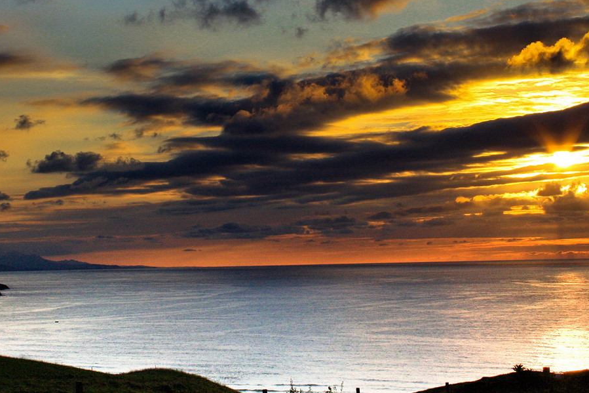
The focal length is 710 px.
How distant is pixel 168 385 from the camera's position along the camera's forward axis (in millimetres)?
54150

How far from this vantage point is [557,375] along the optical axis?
4796 cm

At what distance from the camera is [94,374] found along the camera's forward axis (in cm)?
5644

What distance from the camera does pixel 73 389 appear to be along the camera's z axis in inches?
1931

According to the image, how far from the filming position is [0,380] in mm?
51092

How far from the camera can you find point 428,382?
258 ft

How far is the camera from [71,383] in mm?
52303

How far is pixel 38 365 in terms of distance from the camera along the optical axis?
202 ft
